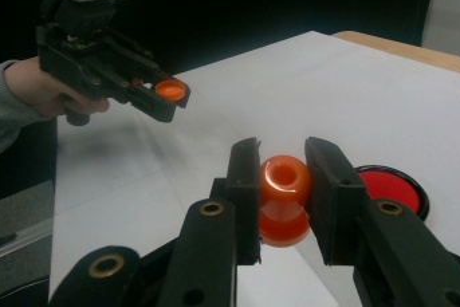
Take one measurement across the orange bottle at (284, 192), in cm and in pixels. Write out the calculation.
Actual size ≈ 2.9 cm
Edge pixels: (283, 246), (286, 156)
Size in the image = √((286 - 283)² + (246 - 156)²) = 90 px
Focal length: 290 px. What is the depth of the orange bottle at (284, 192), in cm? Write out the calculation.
Distance from the camera = focal length · actual size / size in the image = 290 · 2.9 / 90 = 9.3 cm
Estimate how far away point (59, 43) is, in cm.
24.9
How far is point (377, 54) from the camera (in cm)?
46.9
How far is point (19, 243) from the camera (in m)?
1.127
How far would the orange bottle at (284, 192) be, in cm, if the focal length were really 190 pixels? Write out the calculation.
Distance from the camera = focal length · actual size / size in the image = 190 · 2.9 / 90 = 6.1 cm
